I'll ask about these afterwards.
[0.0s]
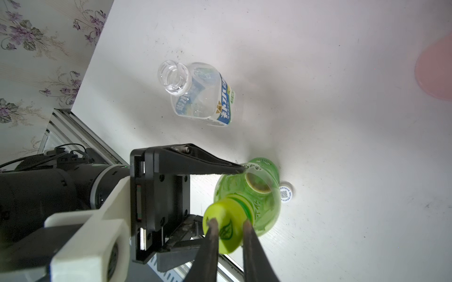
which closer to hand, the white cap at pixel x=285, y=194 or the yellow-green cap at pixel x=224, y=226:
yellow-green cap
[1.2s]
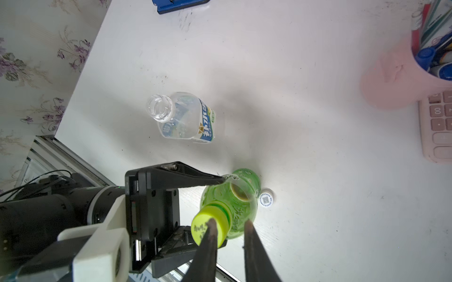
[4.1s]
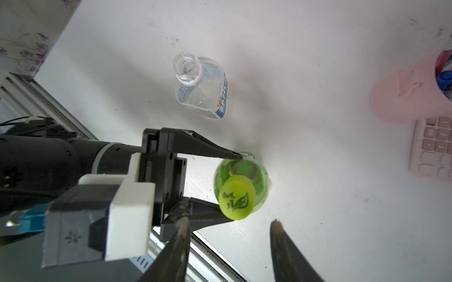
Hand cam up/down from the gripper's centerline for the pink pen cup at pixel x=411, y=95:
up
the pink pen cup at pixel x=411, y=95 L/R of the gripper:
right
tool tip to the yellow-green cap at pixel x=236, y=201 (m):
0.031
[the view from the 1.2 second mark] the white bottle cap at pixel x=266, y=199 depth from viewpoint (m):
0.329
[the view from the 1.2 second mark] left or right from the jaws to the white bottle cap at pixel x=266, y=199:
right
